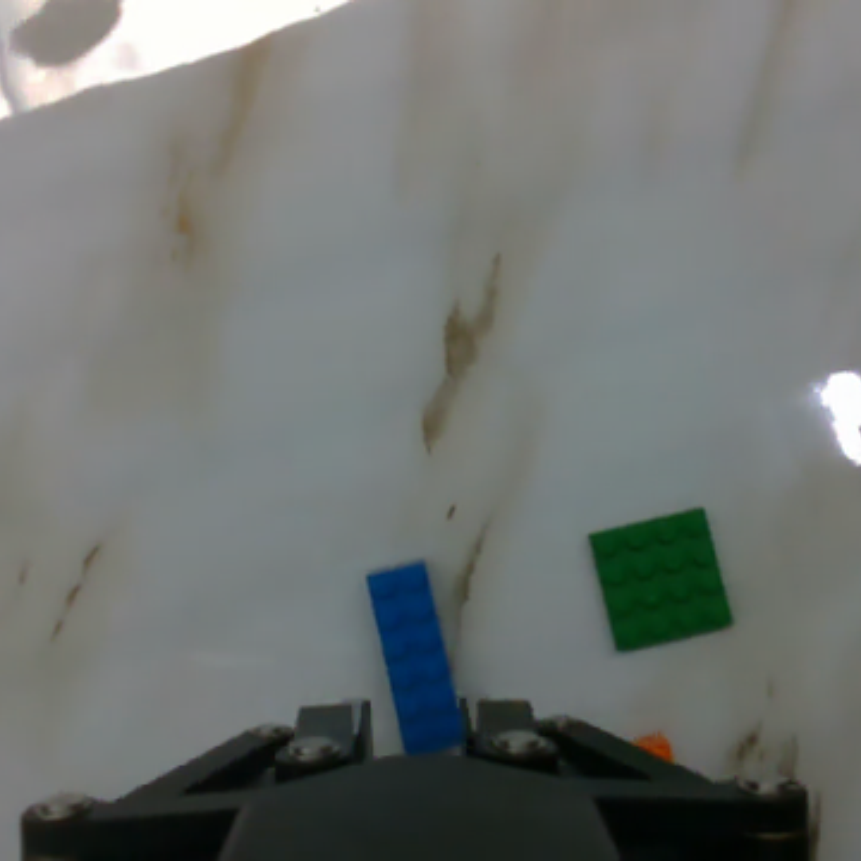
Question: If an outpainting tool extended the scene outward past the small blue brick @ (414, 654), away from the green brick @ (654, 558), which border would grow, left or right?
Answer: left

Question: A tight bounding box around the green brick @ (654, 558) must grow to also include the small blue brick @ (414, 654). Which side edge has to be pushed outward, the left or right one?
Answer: left

